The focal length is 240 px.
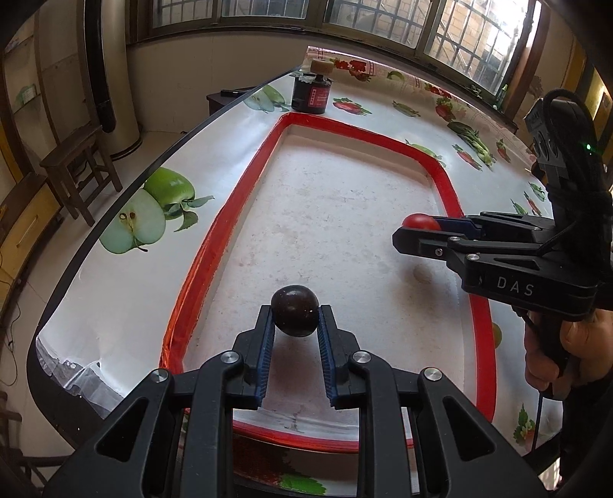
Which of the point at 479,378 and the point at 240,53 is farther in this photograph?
the point at 240,53

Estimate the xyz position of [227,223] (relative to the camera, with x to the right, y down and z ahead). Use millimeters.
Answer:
(-44, -19, 150)

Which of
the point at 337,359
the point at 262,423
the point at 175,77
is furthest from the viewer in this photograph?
the point at 175,77

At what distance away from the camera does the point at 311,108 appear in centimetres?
31.4

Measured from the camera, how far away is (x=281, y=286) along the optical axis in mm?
152

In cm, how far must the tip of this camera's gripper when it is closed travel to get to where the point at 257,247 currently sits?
5.9

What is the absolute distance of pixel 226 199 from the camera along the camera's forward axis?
18.9 centimetres

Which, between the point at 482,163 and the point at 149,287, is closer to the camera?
the point at 149,287

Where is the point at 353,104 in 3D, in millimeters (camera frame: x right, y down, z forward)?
(117, -289, 390)

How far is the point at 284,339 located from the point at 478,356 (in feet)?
0.480

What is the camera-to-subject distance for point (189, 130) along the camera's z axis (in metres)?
1.545

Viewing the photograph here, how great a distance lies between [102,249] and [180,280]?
0.068 meters

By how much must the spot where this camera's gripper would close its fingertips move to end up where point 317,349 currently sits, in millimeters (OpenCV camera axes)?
(14, 24, 1)

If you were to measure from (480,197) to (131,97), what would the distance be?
81.69 inches

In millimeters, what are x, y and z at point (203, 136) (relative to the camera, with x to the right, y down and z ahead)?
(-94, -119, 211)

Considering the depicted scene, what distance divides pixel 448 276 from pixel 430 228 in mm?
63

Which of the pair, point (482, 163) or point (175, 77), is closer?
point (482, 163)

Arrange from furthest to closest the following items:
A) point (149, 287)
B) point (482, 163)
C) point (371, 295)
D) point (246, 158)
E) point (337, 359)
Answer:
1. point (482, 163)
2. point (246, 158)
3. point (371, 295)
4. point (149, 287)
5. point (337, 359)

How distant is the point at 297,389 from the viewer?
0.117 metres

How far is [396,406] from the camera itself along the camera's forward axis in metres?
0.052

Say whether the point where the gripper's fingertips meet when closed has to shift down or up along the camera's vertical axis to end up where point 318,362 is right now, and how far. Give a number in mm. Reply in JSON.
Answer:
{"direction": "down", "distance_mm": 30}

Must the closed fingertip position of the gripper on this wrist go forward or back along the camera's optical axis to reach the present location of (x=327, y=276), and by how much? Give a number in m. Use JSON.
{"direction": "forward", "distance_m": 0.031}

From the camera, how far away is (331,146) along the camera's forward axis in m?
0.263

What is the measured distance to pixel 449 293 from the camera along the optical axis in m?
0.168

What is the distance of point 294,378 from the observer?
4.73 inches

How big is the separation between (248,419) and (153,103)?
205.9cm

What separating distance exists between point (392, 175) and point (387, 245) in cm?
11.1
